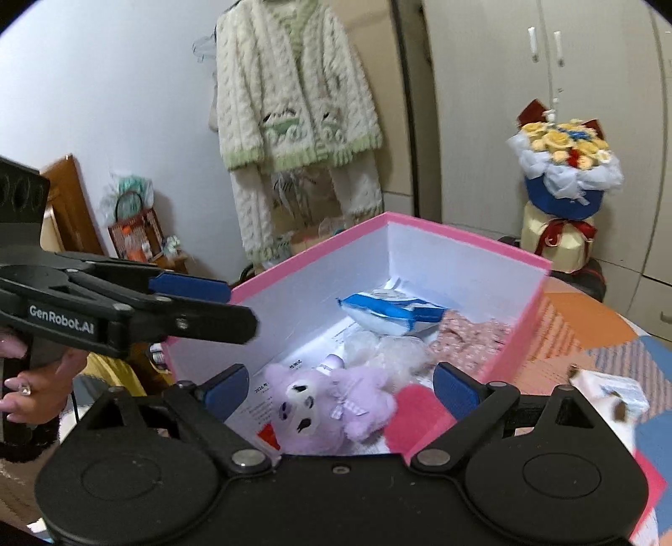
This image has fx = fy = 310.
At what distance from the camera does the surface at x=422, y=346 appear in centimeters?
27.3 cm.
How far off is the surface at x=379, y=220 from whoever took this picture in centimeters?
36.1 cm.
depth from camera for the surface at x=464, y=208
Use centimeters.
91.9 cm.
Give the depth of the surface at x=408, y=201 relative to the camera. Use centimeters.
117.1 cm.
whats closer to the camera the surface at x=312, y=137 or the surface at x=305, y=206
The surface at x=312, y=137.
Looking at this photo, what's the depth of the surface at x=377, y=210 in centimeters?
124.4 cm.
